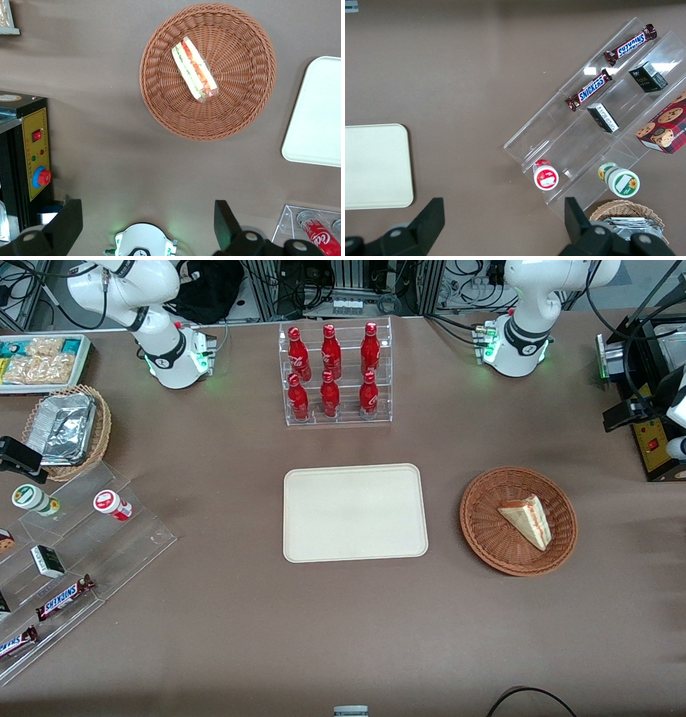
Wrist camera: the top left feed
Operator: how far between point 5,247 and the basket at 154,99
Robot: That's roughly 449 millimetres.
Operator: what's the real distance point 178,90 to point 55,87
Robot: Straight line: 320 millimetres.
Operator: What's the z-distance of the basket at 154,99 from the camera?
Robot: Roughly 532 millimetres.
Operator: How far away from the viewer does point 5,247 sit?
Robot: I'd estimate 103 millimetres.
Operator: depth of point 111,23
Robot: 518 millimetres or so.
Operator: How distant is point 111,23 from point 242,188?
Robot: I get 553 millimetres.
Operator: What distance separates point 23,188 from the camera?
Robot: I'd say 529 millimetres.
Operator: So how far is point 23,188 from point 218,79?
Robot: Estimated: 533 millimetres.
